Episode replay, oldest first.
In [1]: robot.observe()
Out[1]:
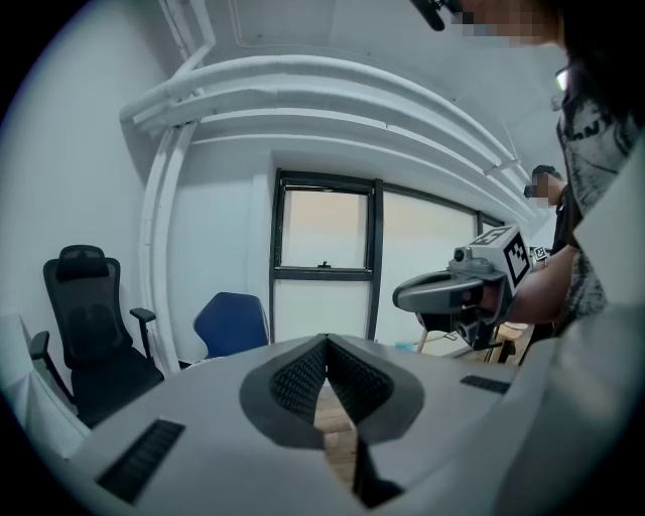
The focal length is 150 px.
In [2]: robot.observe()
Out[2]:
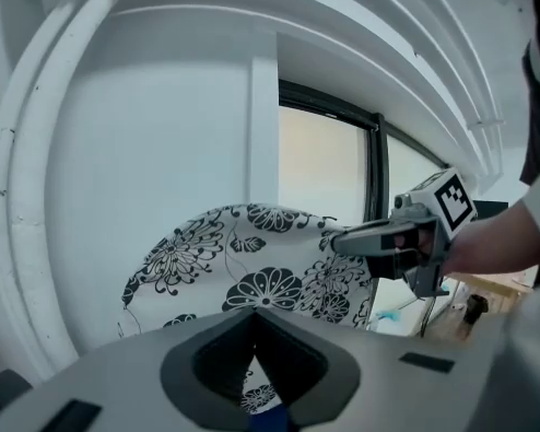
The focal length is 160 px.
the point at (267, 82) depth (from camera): 19.2 in
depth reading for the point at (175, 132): 16.5 in
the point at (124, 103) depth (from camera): 13.9 in
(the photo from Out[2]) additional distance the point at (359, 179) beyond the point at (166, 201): 26.7 in
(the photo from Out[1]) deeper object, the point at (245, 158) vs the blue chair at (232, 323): the point at (245, 158)
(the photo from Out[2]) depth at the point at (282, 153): 35.5 in
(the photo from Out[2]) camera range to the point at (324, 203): 39.8 in
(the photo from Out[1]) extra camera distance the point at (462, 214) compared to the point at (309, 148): 22.8 in
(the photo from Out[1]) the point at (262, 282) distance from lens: 39.7 in
